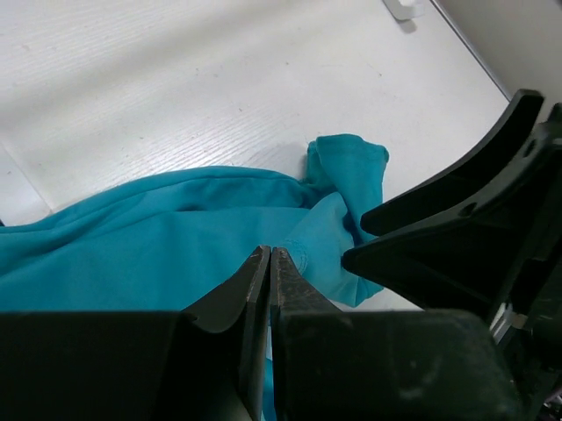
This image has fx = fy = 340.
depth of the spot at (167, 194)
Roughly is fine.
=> 27 cm.
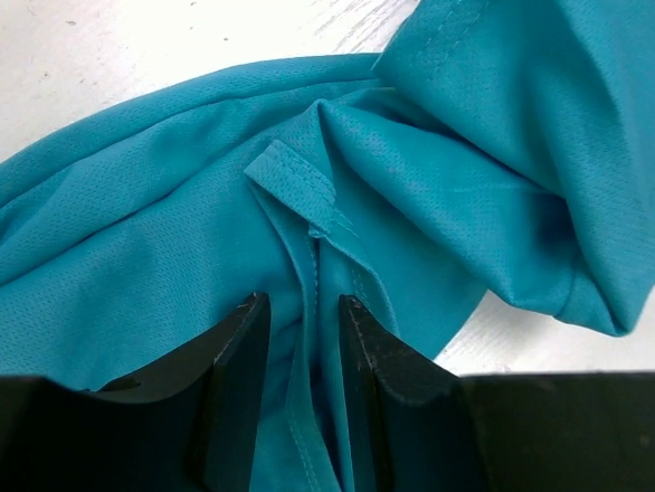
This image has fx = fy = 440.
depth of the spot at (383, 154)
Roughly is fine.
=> 12 cm.
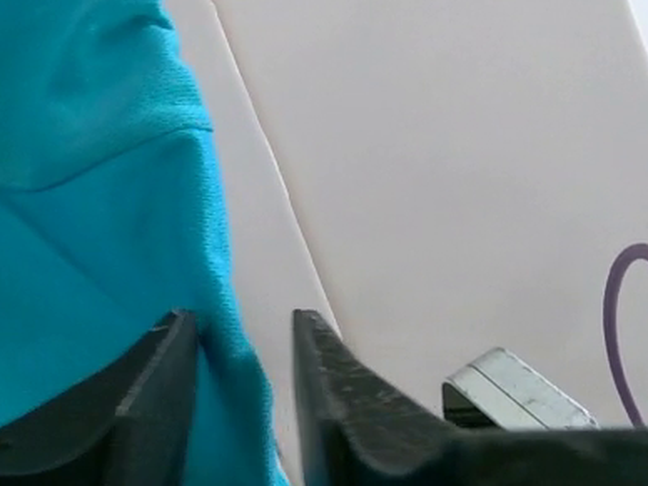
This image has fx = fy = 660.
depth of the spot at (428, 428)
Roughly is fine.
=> 8 cm.
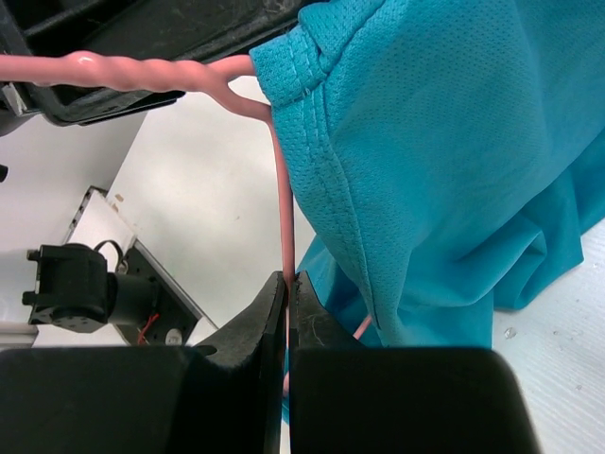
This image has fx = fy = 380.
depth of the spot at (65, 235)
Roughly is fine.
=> 72 cm.
